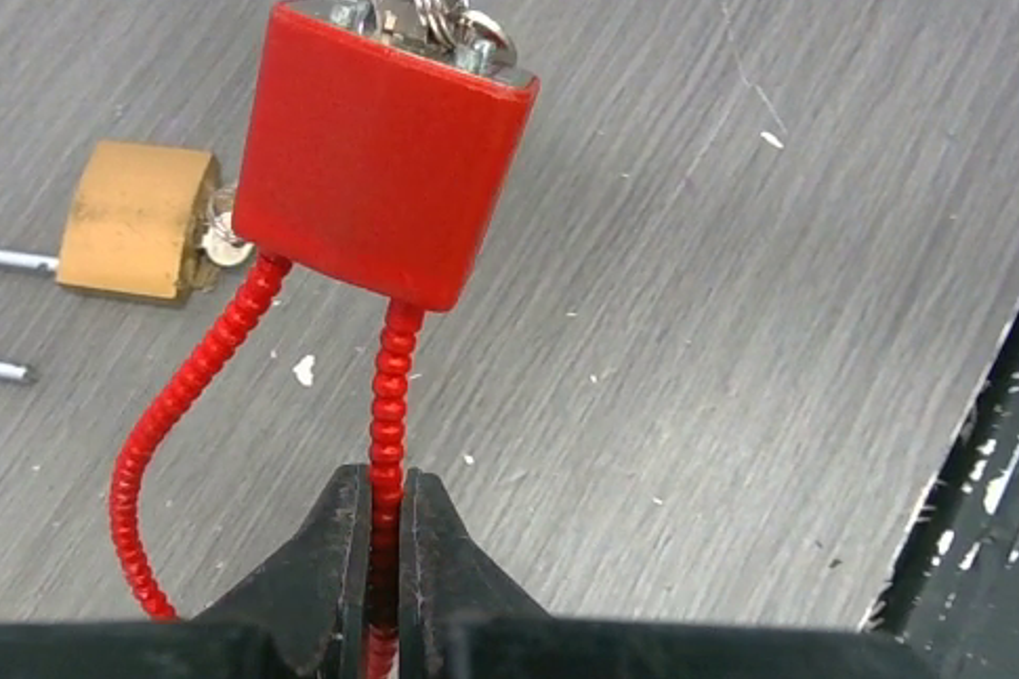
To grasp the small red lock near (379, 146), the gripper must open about 3.5 centimeters.
